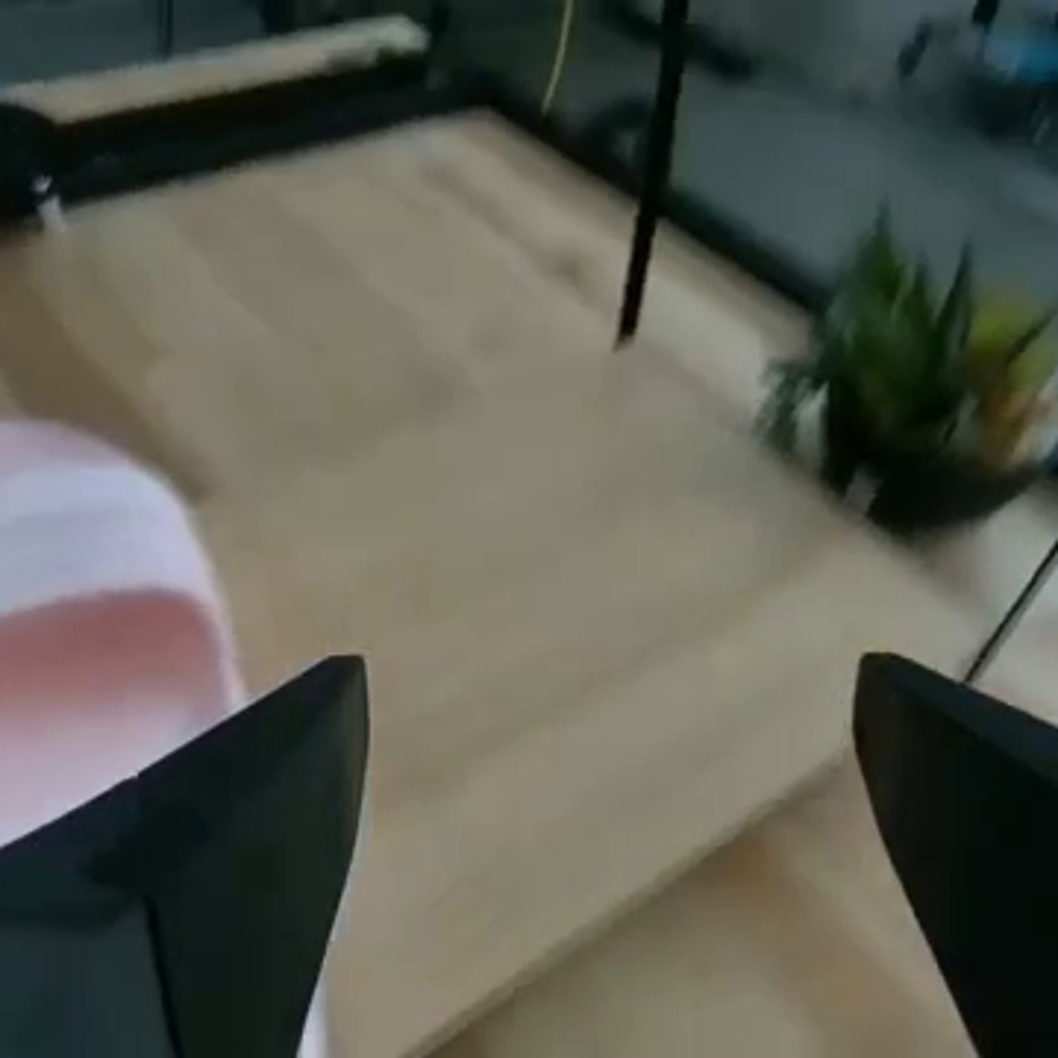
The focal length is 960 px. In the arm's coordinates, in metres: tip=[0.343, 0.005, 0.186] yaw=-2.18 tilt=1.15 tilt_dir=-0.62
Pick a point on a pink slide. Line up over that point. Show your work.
Pink slide: pixel (16, 662)
Spot straight below the gripper: below the picture
Offset right in the picture ≈ -0.135 m
Offset up in the picture ≈ 0.076 m
Picture right, in the arm's axes = (cos(yaw), sin(yaw)) = (cos(-2.18), sin(-2.18)) = (-0.572, -0.820)
Picture up, in the arm's axes = (-sin(yaw), cos(yaw)) = (0.820, -0.572)
Move = offset right × picture right + offset up × picture up = -0.135 × (-0.572, -0.820) + 0.076 × (0.820, -0.572) = (0.140, 0.067) m
Target = tip + move = (0.343, 0.005) + (0.140, 0.067) = (0.483, 0.072) m
Distance to move = √(0.140² + 0.067²) = 0.155 m
Lined up before moving (within 0.02 m)? 0.155 ≥ 0.02, so no
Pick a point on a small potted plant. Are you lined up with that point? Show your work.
Small potted plant: pixel (930, 377)
Spot straight below the gripper: below the picture
Offset right in the picture ≈ 0.140 m
Offset up in the picture ≈ 0.228 m
Picture right, in the arm's axes = (cos(yaw), sin(yaw)) = (cos(-2.18), sin(-2.18)) = (-0.572, -0.820)
Picture up, in the arm's axes = (-sin(yaw), cos(yaw)) = (0.820, -0.572)
Move = offset right × picture right + offset up × picture up = 0.140 × (-0.572, -0.820) + 0.228 × (0.820, -0.572) = (0.107, -0.245) m
Target = tip + move = (0.343, 0.005) + (0.107, -0.245) = (0.450, -0.240) m
Distance to move = √(0.107² + (-0.245)²) = 0.267 m
Lined up (within 0.02 m)? 0.267 ≥ 0.02, so no
